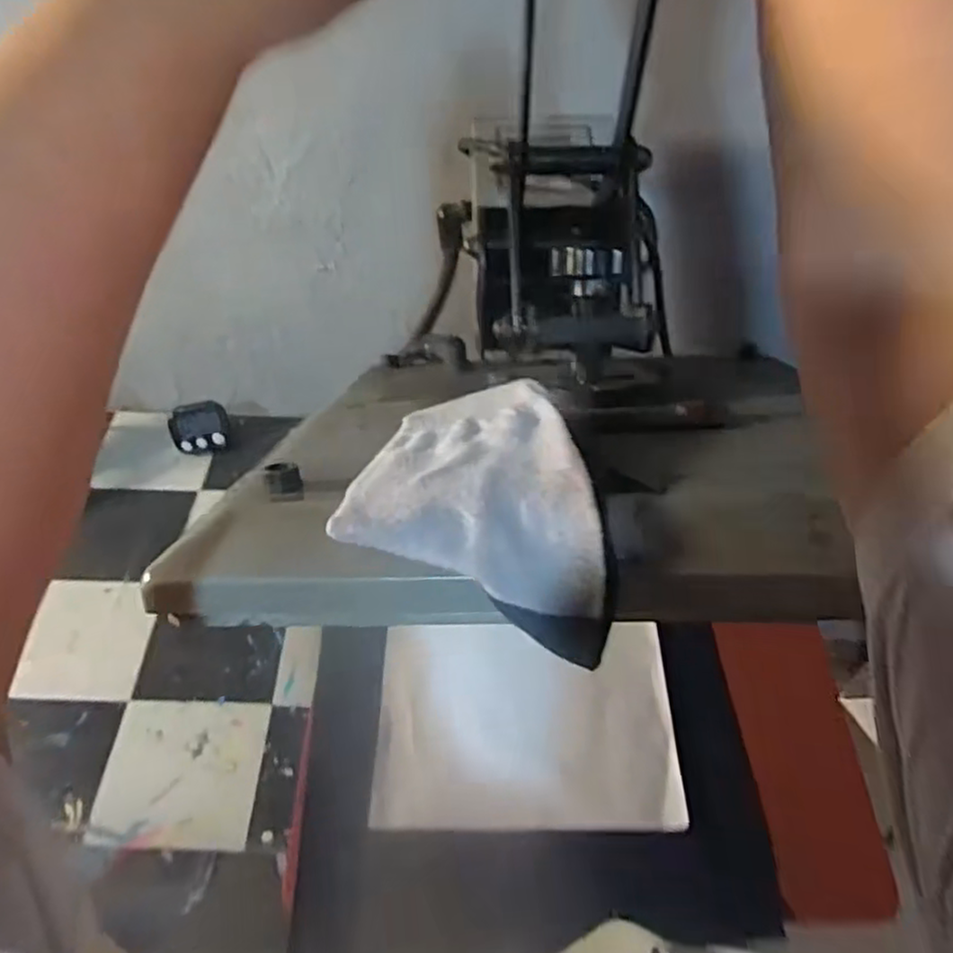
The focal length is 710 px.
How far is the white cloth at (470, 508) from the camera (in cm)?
30.9
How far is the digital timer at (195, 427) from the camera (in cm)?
85.7
